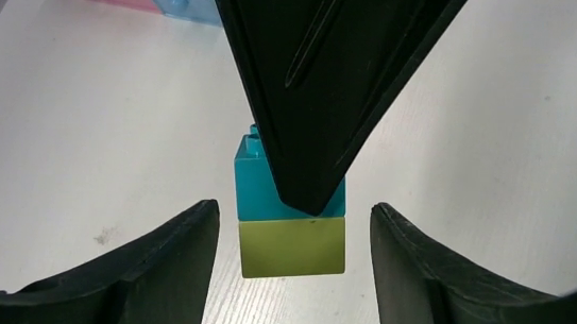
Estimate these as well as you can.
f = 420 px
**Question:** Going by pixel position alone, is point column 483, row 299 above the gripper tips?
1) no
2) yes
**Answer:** 1

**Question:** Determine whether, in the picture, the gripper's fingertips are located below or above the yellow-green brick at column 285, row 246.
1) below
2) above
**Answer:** 2

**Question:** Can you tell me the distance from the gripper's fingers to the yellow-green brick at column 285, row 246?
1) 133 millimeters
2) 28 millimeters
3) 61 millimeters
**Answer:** 2

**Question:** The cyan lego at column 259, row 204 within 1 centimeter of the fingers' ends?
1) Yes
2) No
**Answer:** 2

